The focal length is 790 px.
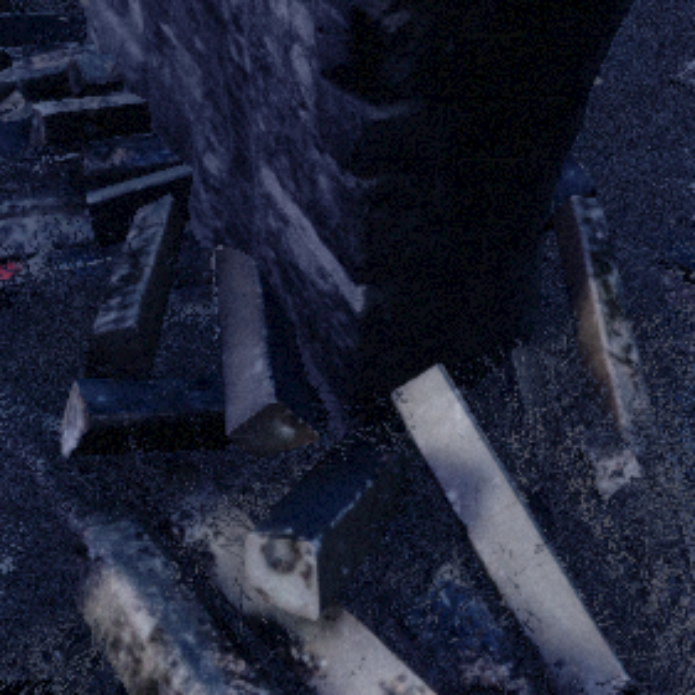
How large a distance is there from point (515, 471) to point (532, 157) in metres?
1.15

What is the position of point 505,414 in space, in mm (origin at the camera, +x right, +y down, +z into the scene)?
(562, 218, 2884)

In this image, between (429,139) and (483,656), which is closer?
(429,139)

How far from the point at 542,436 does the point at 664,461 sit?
18.9 inches

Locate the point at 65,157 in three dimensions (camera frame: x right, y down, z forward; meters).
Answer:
(-1.54, -1.05, 4.20)

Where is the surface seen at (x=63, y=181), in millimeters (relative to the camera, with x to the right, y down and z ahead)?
(-1480, -877, 4018)

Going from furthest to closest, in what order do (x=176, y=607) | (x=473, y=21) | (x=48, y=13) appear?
(x=48, y=13)
(x=176, y=607)
(x=473, y=21)

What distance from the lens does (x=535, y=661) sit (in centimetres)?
246

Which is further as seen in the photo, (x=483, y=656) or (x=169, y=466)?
(x=169, y=466)

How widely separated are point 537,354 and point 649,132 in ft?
5.82

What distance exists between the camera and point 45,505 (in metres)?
2.68

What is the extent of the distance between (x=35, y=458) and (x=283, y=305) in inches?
41.6

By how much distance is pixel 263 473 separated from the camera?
2.77 meters

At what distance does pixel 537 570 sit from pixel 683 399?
130cm

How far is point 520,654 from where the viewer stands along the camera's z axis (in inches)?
96.4

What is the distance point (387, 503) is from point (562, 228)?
1512 millimetres

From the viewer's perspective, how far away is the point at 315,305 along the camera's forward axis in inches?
110

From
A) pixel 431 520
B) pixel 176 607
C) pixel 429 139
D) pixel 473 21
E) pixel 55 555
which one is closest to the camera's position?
pixel 473 21

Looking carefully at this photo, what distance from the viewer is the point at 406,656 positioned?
2.50 meters

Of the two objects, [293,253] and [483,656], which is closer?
[483,656]

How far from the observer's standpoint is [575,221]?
3340mm

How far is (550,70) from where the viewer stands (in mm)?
2097

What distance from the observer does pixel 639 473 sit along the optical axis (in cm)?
292
